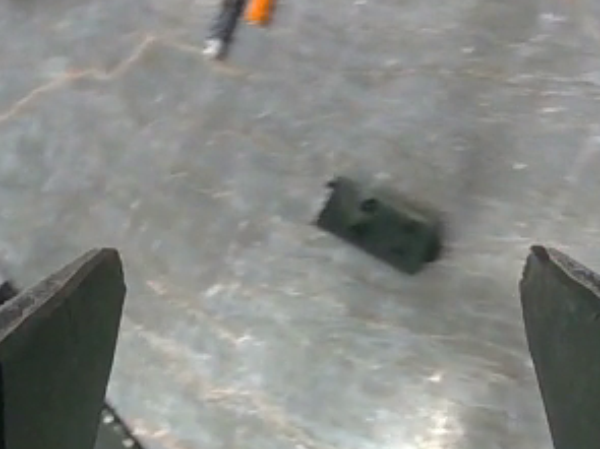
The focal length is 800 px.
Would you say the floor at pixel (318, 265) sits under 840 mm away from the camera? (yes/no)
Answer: yes
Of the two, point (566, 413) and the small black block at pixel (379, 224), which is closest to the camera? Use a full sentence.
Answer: Depth-wise, of point (566, 413) and the small black block at pixel (379, 224), the nearer is point (566, 413).
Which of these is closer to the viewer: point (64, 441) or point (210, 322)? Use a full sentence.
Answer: Checking point (64, 441) against point (210, 322), the one with less depth is point (64, 441).
